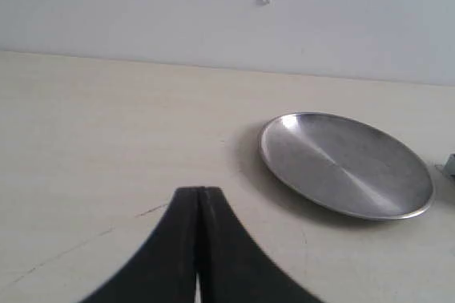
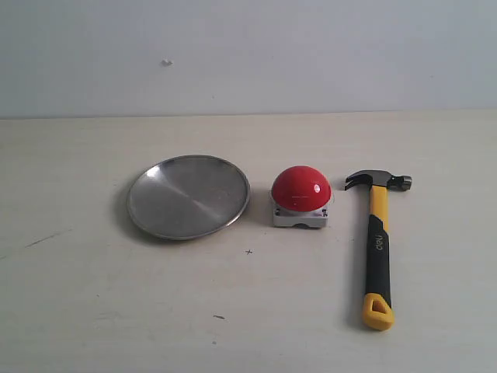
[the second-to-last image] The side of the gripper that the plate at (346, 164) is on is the right.
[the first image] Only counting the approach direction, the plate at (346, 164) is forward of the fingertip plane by 32.3 cm.
